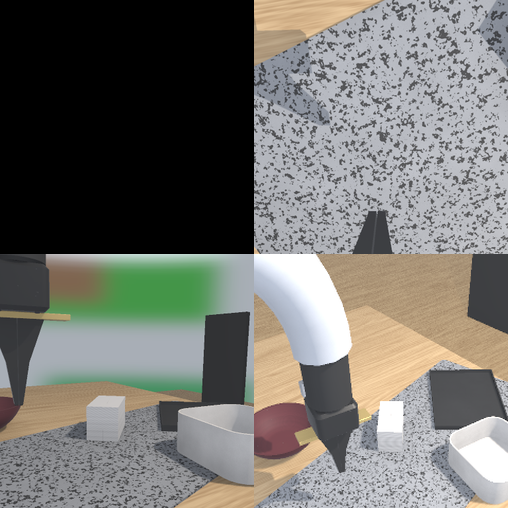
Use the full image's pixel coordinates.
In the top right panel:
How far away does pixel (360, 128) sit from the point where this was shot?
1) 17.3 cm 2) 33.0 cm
1)
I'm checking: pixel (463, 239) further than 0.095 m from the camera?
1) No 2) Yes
2)
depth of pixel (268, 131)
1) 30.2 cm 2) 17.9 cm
2)
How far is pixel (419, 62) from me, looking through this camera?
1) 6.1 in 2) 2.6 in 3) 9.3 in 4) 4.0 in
1)
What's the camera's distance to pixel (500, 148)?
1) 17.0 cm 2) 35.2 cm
1)
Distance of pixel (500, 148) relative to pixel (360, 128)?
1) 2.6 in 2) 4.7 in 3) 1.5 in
2)
